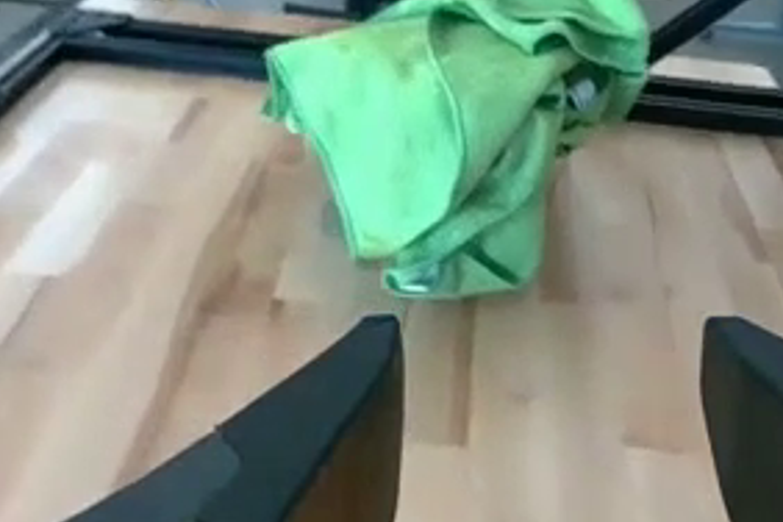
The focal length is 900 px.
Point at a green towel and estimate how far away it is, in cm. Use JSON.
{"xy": [440, 95], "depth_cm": 55.0}
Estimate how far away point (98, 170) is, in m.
0.694
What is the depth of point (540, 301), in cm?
61.4
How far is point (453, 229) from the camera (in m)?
0.542
